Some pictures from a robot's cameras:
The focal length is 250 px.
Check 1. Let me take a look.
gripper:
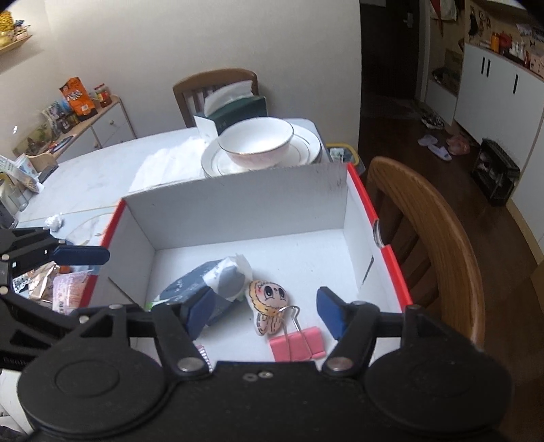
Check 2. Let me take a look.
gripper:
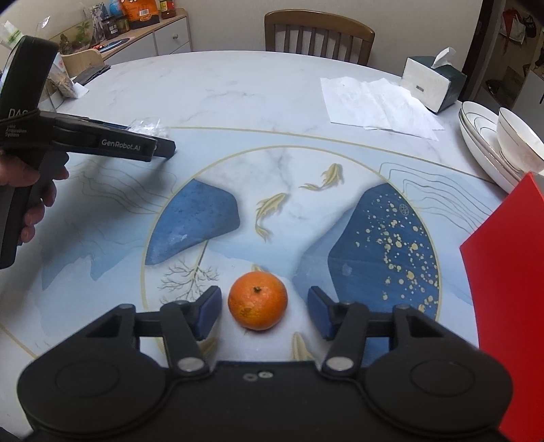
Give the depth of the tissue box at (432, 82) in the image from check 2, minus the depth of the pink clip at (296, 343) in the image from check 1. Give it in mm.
66 mm
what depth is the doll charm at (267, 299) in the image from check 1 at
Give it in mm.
249 mm
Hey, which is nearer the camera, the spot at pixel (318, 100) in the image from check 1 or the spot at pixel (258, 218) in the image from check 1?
The spot at pixel (258, 218) in the image from check 1
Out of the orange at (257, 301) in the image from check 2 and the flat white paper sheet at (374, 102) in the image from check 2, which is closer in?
The orange
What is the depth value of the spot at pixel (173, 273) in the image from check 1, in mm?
329 mm
